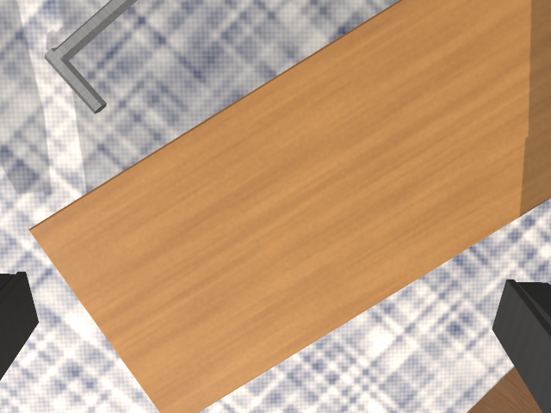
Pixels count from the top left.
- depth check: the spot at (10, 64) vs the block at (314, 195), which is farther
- The more distant is the spot at (10, 64).
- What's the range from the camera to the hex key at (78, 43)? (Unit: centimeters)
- That's 10.6 cm.
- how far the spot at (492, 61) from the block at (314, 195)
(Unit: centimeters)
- Approximately 3.9 cm.
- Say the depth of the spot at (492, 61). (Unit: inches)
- The camera is 3.3 in from the spot at (492, 61).
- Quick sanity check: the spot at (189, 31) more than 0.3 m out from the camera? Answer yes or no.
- No.
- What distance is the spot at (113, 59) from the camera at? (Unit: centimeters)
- Its depth is about 11.0 cm.
